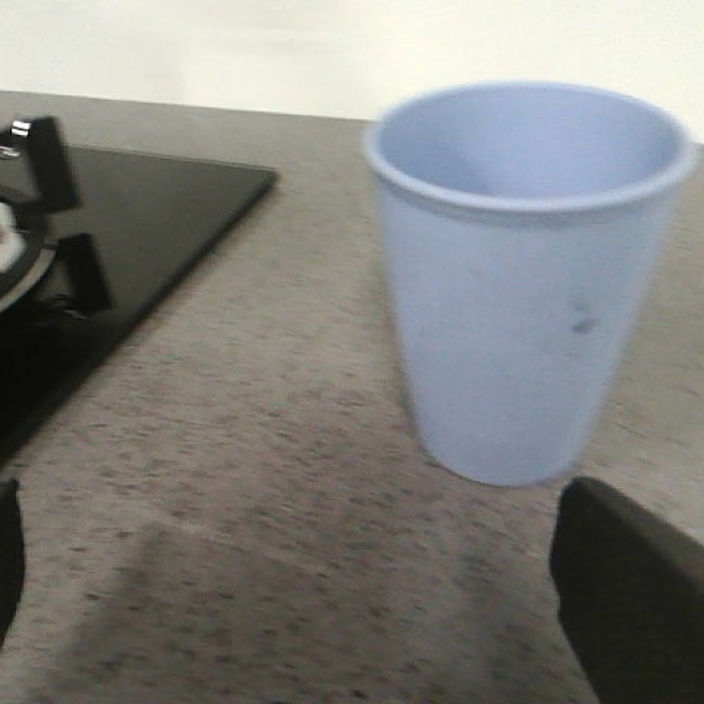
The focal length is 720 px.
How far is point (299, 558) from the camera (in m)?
0.218
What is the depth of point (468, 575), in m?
0.208
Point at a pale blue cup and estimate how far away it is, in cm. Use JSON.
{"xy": [475, 235], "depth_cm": 16.5}
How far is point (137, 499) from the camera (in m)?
0.242
